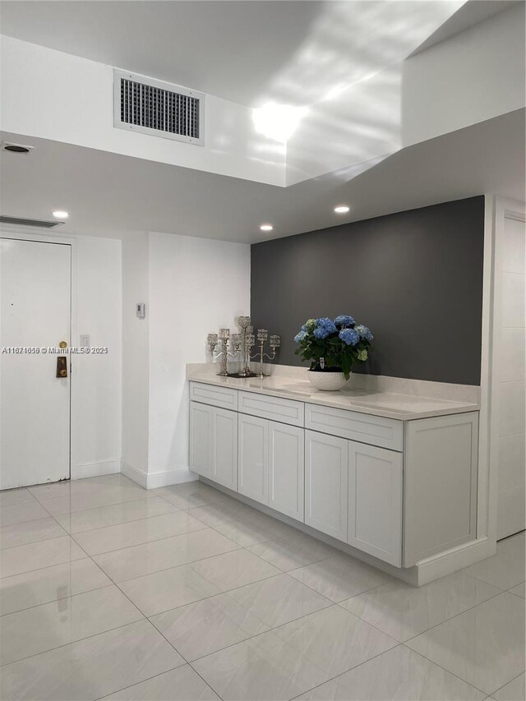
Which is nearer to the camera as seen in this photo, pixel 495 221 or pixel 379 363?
pixel 495 221

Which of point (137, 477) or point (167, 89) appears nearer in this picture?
point (167, 89)

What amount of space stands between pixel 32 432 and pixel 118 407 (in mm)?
751

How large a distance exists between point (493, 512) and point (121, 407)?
3171 mm

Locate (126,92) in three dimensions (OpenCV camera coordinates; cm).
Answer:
(-62, -116, 243)

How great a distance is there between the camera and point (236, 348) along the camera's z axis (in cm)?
482

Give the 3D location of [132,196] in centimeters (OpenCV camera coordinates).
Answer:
(-78, -92, 322)

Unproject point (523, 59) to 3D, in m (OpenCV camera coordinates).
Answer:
(0.91, -1.02, 1.89)

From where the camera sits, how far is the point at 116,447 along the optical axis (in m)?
4.88

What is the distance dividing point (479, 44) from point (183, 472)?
3.69 metres

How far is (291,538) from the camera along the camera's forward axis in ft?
11.1

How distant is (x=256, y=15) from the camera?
1.99 m

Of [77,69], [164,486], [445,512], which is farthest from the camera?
[164,486]

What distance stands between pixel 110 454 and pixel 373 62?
3806 mm

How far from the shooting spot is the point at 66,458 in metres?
4.63

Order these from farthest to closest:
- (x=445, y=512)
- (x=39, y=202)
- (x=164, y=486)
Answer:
(x=164, y=486)
(x=39, y=202)
(x=445, y=512)

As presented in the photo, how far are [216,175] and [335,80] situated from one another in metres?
0.73

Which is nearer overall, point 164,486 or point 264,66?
point 264,66

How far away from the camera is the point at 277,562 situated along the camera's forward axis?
305 centimetres

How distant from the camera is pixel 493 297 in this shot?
309 cm

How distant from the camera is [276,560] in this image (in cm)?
307

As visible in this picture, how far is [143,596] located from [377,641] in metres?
1.14

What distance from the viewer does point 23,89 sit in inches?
86.6
